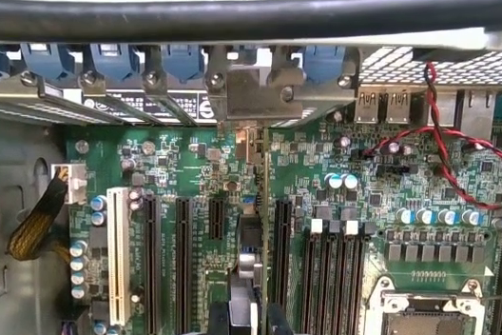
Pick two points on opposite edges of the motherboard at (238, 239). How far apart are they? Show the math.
True span: about 27.4 cm
Edge pixels: (70, 227), (500, 259)
Span in pixels = sqrt((500 - 70)^2 + (259 - 227)^2) = 431 px
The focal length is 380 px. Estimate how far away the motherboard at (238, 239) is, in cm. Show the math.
Depth = focal length * true span / span in pixels = 380 * 27.4 / 431 = 24.2 cm
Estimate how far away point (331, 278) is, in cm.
23.7
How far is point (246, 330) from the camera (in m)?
0.130
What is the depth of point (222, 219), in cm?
23.0
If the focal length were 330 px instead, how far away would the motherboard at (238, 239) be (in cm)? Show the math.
Depth = focal length * true span / span in pixels = 330 * 27.4 / 431 = 21.0 cm
